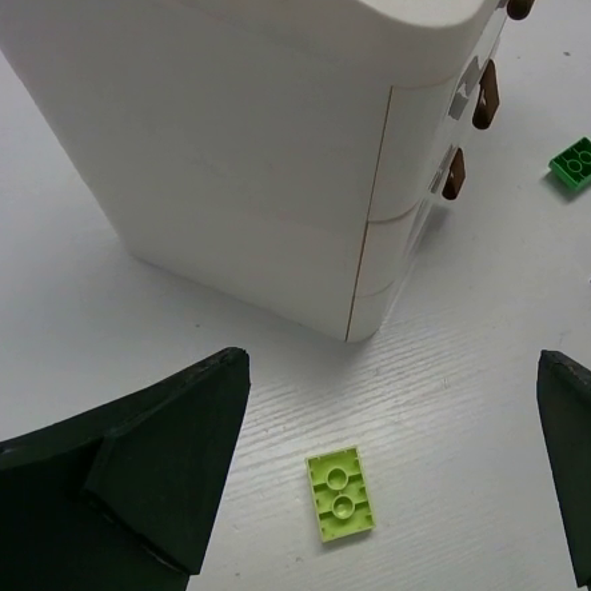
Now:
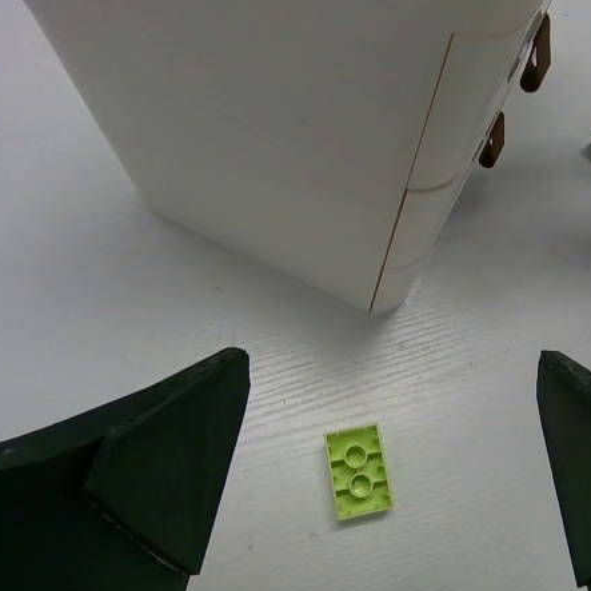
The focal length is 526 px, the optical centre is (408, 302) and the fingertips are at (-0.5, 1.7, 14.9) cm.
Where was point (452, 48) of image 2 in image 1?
[394, 97]
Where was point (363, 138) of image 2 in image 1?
[324, 176]
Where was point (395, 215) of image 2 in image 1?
[360, 246]
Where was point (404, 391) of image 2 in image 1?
[382, 415]
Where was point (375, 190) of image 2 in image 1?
[339, 223]
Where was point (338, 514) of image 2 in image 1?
[322, 536]
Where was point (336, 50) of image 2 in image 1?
[292, 101]
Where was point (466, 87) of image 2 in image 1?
[411, 129]
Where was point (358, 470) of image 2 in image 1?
[340, 492]
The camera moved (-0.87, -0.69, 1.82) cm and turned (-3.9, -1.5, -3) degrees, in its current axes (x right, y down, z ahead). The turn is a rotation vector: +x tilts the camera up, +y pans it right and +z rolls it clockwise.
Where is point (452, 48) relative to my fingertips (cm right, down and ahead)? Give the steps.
In image 1: (394, 97)
Lens distortion: small
Corrected for the turn = (394, 97) rotated by (3.9, 1.5, 3) degrees = (420, 54)
Disparity in x = 420 - 452 = -32 px
Pixels from centre = 420 - 408 = 12 px
Depth = (focal length * move right - pixels from centre * move ahead) / disparity = (526 * (-0.87) - 12 * 1.82) / (-32) = (-457.62 - 21.84) / (-32) = -479.46 / (-32) = 15.0 cm
Right of the camera = (x - centre x) * depth / focal length = (452 - 408) * 15.0 / 526 = 1.3 cm
Down from the camera = (y - centre y) * depth / focal length = (48 - 302) * 15.0 / 526 = -7.2 cm
Offset = (right, down, depth) - fingertips = (1.3, -7.2, 15.0) - (-0.5, 1.7, 14.9) = (1.8, -8.9, 0.1) cm
Between the fingers? no
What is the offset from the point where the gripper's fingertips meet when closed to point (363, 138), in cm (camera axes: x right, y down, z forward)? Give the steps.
In image 1: (324, 176)
Lens distortion: small
Corrected for the turn = (324, 176) rotated by (3.9, 1.5, 3) degrees = (344, 134)
Disparity in x = 344 - 363 = -19 px
Pixels from centre = 344 - 408 = -64 px
Depth = (focal length * move right - pixels from centre * move ahead) / disparity = (526 * (-0.87) - (-64) * 1.82) / (-19) = (-457.62 - (-116.48)) / (-19) = -341.14 / (-19) = 18.0 cm
Right of the camera = (x - centre x) * depth / focal length = (363 - 408) * 18.0 / 526 = -1.5 cm
Down from the camera = (y - centre y) * depth / focal length = (138 - 302) * 18.0 / 526 = -5.6 cm
Offset = (right, down, depth) - fingertips = (-1.5, -5.6, 18.0) - (-0.5, 1.7, 14.9) = (-1.0, -7.3, 3.1) cm
Between the fingers? no
